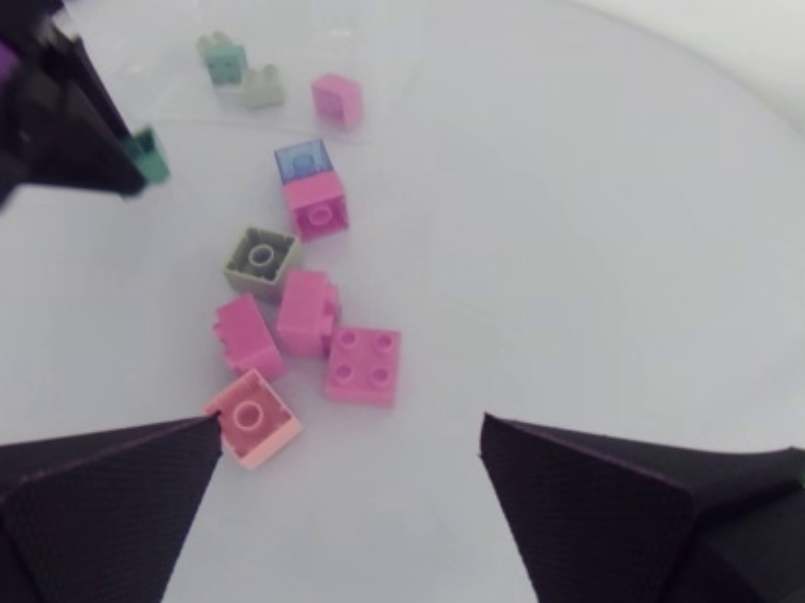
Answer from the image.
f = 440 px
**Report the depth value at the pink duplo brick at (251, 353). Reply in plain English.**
Looking through the camera, the pink duplo brick at (251, 353) is about 18.8 cm away.

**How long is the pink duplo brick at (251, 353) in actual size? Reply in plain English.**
End to end, the pink duplo brick at (251, 353) spans about 3.6 cm.

